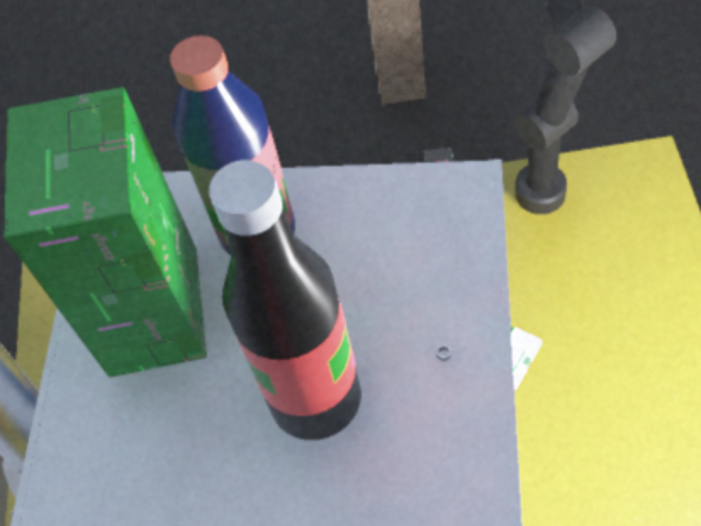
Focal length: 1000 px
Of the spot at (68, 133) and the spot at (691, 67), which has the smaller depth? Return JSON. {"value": "spot at (68, 133)"}
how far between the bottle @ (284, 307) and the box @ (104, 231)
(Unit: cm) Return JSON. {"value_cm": 11.0}
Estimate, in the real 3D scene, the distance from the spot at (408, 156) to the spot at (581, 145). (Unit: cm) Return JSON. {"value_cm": 42.1}
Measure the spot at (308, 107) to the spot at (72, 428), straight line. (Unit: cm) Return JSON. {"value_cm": 195.9}
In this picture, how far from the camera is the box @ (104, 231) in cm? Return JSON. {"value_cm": 54.1}
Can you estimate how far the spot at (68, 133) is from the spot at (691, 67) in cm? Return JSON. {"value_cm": 221.8}
